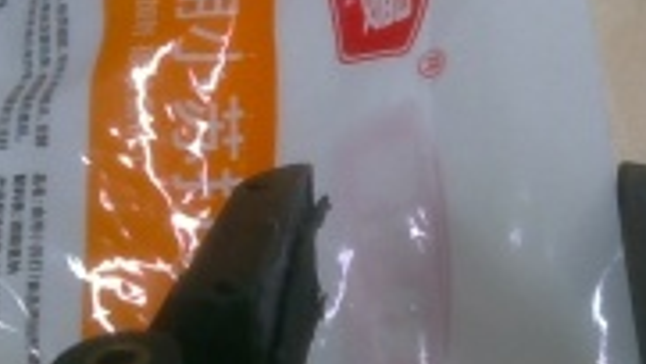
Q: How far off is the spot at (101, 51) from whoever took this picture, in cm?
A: Approximately 15.5 cm.
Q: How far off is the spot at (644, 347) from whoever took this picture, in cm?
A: Approximately 8.7 cm.
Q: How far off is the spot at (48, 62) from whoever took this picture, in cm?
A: Approximately 15.9 cm.
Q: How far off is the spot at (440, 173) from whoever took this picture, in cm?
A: Approximately 12.1 cm.
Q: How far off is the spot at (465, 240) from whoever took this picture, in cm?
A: Approximately 11.8 cm.
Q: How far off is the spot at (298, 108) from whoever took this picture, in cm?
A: Approximately 13.9 cm.
